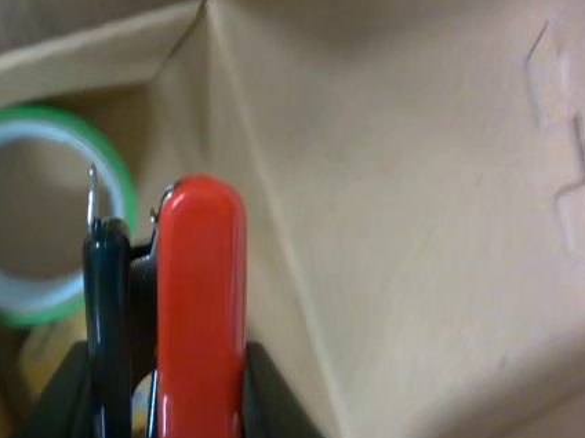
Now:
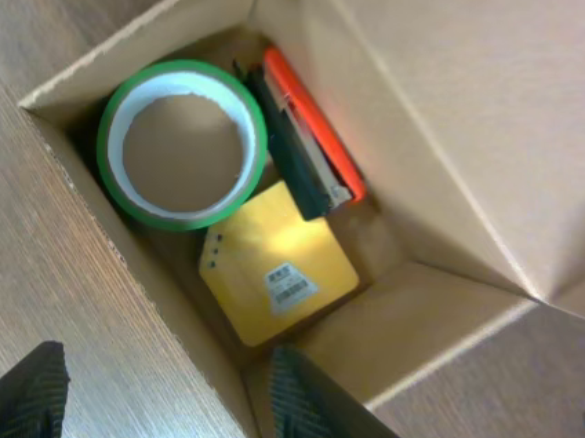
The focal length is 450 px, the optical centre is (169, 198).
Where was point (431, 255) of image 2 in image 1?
hidden
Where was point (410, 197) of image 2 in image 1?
[269, 339]
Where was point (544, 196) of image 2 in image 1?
[397, 392]
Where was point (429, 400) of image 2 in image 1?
out of view
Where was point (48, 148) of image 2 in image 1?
out of view
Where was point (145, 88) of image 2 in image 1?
[0, 132]
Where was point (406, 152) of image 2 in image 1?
[275, 301]
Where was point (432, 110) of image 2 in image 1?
[313, 274]
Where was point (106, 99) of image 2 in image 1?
out of view
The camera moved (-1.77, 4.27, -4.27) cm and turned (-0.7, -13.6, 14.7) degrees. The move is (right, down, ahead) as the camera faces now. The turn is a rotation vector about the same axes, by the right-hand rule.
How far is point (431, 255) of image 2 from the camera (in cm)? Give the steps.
In image 1: hidden, so can't triangulate
Depth: about 24.6 cm
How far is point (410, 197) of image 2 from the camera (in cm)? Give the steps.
In image 1: (269, 339)
Lens distortion: small
Without the rotation = (269, 339) rotated by (0.7, 13.6, -14.7) degrees = (424, 299)
Disparity in y = 299 - 197 = 102 px
Pixels from centre = 299 - 198 = 101 px
Depth = (focal length * move down - pixels from centre * move ahead) / disparity = (450 * 4.27 - 101 * (-4.27)) / 102 = (1921.5 - (-431.27)) / 102 = 2352.77 / 102 = 23.1 cm
